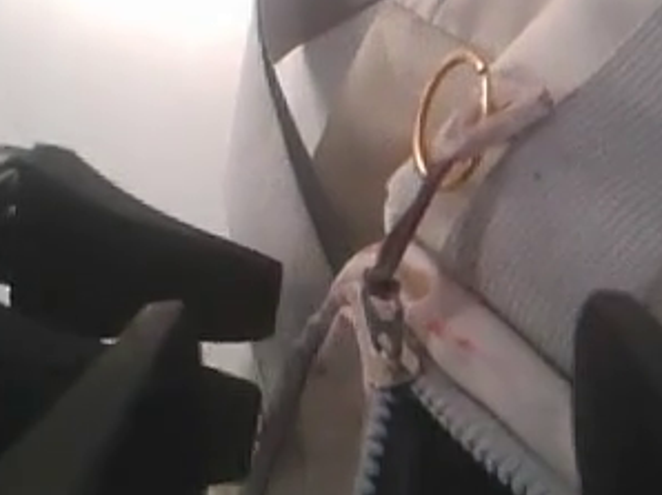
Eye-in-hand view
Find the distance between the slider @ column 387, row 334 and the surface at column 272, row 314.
Around 75 millimeters.
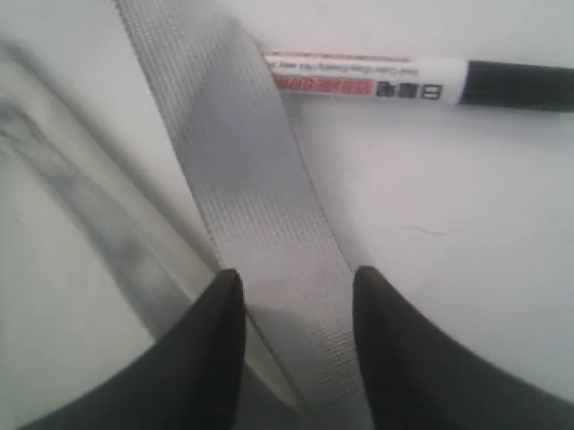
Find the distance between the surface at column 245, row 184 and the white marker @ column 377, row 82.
Around 52 millimeters.
